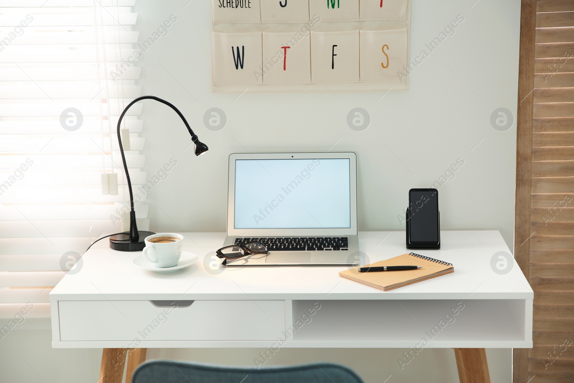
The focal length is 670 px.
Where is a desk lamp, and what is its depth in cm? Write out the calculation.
Pixel: (133, 232)
Opposite edges: (125, 251), (167, 101)
Apparent size = √((167 − 125)² + (251 − 101)²) = 156 px
Real size ≈ 38.4 cm
Depth = focal length × real size / apparent size = 670 × 38.4 / 156 = 164.9 cm
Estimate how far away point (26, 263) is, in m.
1.83
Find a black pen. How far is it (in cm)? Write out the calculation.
Pixel: (387, 268)
Opposite edges: (357, 270), (422, 267)
Apparent size = √((422 − 357)² + (270 − 267)²) = 65 px
Real size ≈ 14.2 cm
Depth = focal length × real size / apparent size = 670 × 14.2 / 65 = 146.4 cm
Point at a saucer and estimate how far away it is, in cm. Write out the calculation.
Pixel: (180, 265)
Opposite edges: (131, 262), (197, 260)
Apparent size = √((197 − 131)² + (262 − 260)²) = 66 px
Real size ≈ 14.8 cm
Depth = focal length × real size / apparent size = 670 × 14.8 / 66 = 150.2 cm
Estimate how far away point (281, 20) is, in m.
1.71
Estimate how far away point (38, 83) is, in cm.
176.5
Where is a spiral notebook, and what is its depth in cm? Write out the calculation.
Pixel: (399, 275)
Opposite edges: (338, 274), (451, 265)
Apparent size = √((451 − 338)² + (274 − 265)²) = 113 px
Real size ≈ 24.3 cm
Depth = focal length × real size / apparent size = 670 × 24.3 / 113 = 144.1 cm
